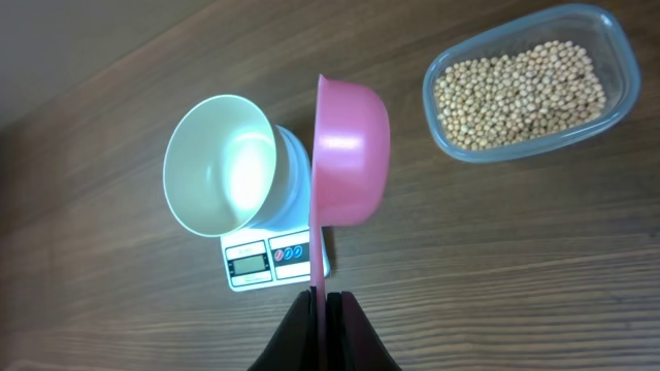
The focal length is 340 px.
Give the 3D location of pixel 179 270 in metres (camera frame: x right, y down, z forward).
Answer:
(-0.231, 0.135, 0.526)

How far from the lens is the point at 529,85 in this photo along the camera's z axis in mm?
313

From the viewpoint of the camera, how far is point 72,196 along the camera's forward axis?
0.68 metres

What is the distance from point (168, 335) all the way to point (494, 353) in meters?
0.46

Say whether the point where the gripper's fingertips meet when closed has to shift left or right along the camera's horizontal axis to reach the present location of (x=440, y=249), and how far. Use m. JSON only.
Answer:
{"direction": "right", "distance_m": 0.126}

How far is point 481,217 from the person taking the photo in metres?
0.35

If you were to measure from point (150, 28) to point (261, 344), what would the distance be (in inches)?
22.77

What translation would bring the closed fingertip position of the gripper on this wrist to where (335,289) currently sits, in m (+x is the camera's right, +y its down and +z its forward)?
(0.012, 0.094, 0.319)

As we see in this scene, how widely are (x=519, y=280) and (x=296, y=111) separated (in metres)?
0.34

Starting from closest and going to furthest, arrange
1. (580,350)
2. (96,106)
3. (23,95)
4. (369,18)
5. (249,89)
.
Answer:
(580,350) < (369,18) < (249,89) < (96,106) < (23,95)

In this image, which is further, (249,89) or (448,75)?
(249,89)

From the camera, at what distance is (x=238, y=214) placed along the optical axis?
1.441ft

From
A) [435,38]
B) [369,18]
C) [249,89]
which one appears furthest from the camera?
[249,89]

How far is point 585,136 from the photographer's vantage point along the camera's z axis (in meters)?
0.27

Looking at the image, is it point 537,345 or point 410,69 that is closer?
point 537,345

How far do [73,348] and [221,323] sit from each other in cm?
35.6

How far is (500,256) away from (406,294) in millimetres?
108

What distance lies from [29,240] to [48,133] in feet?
0.79

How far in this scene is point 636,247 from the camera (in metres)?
0.30

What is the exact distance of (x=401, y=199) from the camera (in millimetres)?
394

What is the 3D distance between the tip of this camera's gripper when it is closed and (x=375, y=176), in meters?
0.06

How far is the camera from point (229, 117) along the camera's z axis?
42.4 centimetres

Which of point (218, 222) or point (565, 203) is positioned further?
point (218, 222)

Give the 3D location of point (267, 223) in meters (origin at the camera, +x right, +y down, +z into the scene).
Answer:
(-0.076, 0.049, 0.429)

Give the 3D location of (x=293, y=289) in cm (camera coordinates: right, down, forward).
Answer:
(-4.3, 13.6, 43.6)

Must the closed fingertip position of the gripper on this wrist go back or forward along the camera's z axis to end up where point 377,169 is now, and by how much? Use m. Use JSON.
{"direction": "forward", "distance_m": 0.038}

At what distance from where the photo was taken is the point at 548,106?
0.31 m
